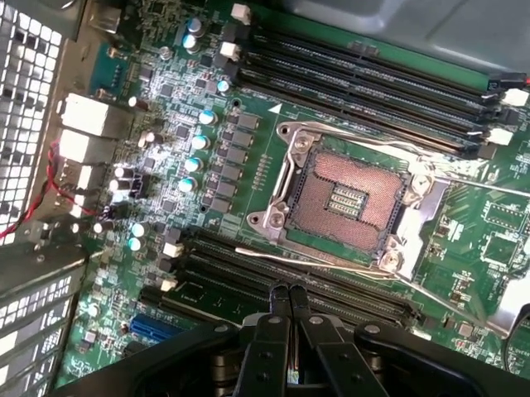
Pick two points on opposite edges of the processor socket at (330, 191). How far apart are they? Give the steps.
Real size ≈ 8.4 cm
Edges: (279, 174), (424, 223)
Size in the image = √((424 - 279)² + (223 - 174)²) = 153 px
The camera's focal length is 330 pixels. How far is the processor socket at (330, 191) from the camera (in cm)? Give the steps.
Depth = focal length × real size / size in the image = 330 × 8.4 / 153 = 18.1 cm
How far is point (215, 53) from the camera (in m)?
0.190
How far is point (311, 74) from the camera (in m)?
0.185
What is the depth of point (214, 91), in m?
0.192
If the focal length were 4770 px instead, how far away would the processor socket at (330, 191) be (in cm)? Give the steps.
Depth = focal length × real size / size in the image = 4770 × 8.4 / 153 = 261.9 cm
